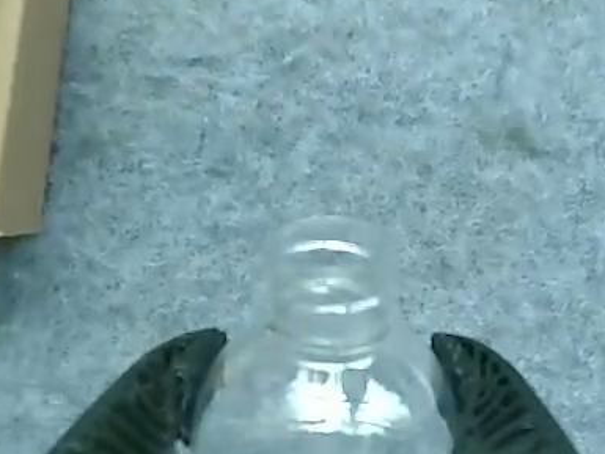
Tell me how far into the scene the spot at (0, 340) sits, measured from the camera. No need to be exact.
0.19m

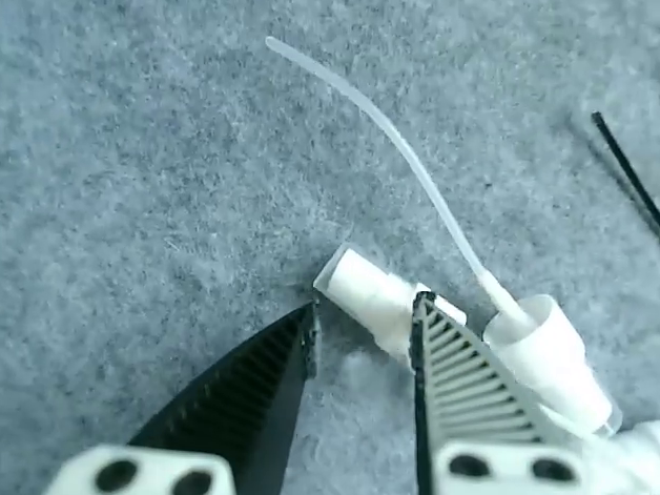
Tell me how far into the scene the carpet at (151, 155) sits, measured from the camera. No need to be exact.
0.15m

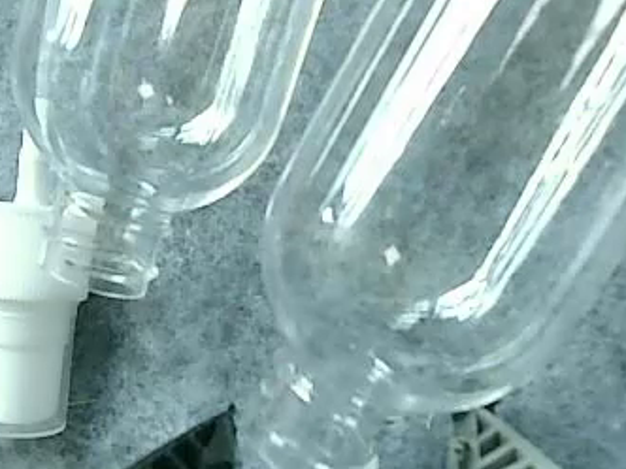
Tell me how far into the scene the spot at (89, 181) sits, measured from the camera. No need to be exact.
0.14m

